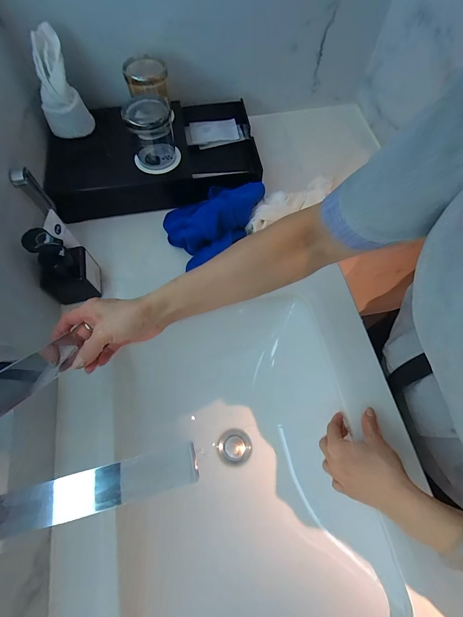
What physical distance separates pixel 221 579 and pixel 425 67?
0.93 m

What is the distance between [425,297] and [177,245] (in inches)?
15.81

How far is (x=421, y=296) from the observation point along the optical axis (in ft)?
0.85

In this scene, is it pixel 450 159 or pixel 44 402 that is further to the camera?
pixel 44 402

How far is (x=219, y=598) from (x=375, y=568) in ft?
0.74

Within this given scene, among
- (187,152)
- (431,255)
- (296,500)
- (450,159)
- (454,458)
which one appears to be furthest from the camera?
(187,152)

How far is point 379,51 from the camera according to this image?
0.62 metres

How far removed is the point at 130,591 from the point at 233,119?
887mm

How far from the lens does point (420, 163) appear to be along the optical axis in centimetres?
20.5

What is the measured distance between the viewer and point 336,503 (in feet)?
1.53

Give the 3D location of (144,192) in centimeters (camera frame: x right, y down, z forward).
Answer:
(-16.4, -21.7, 53.1)

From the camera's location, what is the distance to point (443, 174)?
19.6 centimetres

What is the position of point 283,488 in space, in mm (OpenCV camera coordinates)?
(91, 319, 501)

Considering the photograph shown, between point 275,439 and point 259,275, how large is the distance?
35.9cm

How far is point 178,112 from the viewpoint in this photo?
618 millimetres

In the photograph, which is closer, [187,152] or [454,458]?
[454,458]

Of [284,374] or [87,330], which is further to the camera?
[284,374]

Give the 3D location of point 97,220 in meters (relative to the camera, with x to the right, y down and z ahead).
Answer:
(-0.261, -0.171, 0.552)

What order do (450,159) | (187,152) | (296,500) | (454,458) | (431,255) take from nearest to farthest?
(450,159), (431,255), (454,458), (296,500), (187,152)

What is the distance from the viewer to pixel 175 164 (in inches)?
20.35

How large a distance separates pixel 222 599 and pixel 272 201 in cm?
62.4

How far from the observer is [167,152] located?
53.3 cm

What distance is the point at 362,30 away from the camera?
0.59 metres
